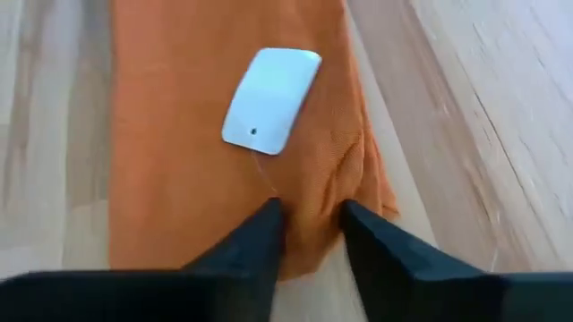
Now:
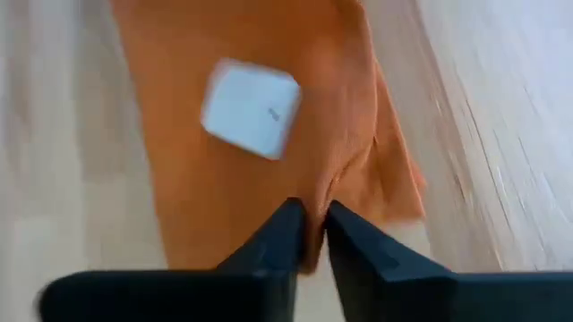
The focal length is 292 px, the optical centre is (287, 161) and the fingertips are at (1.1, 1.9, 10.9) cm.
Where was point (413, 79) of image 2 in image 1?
[414, 84]
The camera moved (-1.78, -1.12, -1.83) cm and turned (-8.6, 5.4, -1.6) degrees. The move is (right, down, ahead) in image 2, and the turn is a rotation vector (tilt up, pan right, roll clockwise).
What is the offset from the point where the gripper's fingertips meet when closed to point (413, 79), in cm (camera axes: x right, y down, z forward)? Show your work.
In image 1: (414, 84)
Lens distortion: small
Corrected for the turn = (414, 84) rotated by (8.6, -5.4, 1.6) degrees = (391, 42)
Shift in y = 42 - 79 = -37 px
Pixels from centre = 42 - 161 = -119 px
Depth = (focal length · move down - pixels from centre · move ahead) / shift = (292 · (-1.12) - (-119) · (-1.83)) / (-37) = (-327.04 - 217.77) / (-37) = -544.81 / (-37) = 14.7 cm
Right of the camera = (x - centre x) · depth / focal length = (413 - 287) · 14.7 / 292 = 6.3 cm
Down from the camera = (y - centre y) · depth / focal length = (79 - 161) · 14.7 / 292 = -4.1 cm
From the fingertips = (right, down, depth) - fingertips = (6.3, -4.1, 14.7) - (1.1, 1.9, 10.9) = (5.2, -6.0, 3.8) cm
Would closing now pinch that exact spot? no
